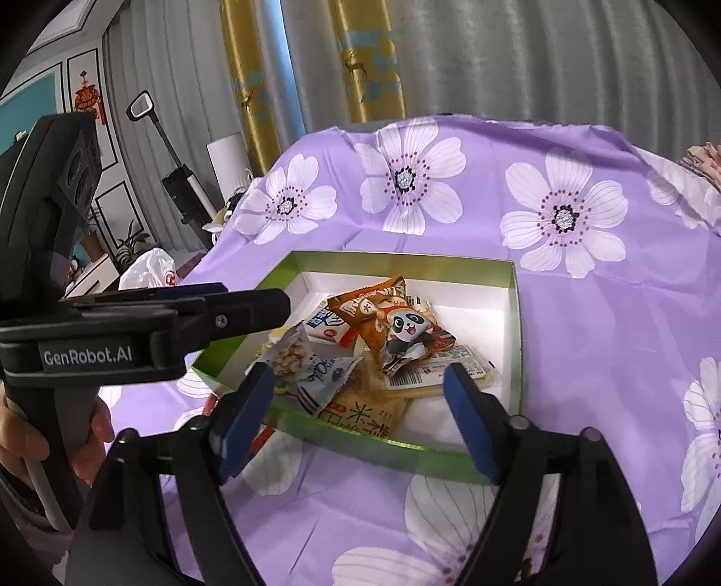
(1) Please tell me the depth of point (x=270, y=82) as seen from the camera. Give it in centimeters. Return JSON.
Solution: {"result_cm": 80.0}
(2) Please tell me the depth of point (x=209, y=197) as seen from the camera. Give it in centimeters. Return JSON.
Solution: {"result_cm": 133.8}
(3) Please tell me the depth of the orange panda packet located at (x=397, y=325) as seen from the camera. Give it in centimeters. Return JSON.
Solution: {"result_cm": 21.2}
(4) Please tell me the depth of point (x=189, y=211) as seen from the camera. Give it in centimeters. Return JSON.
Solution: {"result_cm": 114.4}
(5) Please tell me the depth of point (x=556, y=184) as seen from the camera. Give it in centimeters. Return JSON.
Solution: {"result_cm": 35.4}
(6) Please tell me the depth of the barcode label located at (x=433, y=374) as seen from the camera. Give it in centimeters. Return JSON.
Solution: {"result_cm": 21.0}
